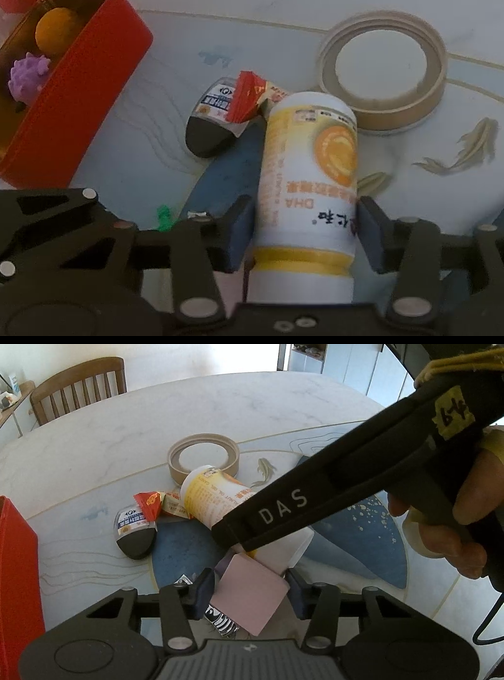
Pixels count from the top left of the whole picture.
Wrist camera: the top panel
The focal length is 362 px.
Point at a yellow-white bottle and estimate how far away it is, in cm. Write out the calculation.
Location: (310, 172)
Endpoints: (257, 196), (356, 199)
Apparent size = √((356 − 257)² + (199 − 196)²) = 99 px
Physical size ≈ 3.7 cm
Depth = focal length × physical size ÷ apparent size = 362 × 3.7 ÷ 99 = 13.5 cm
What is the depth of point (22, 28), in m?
0.310
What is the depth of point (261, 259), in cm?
12.1
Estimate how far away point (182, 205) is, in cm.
20.4
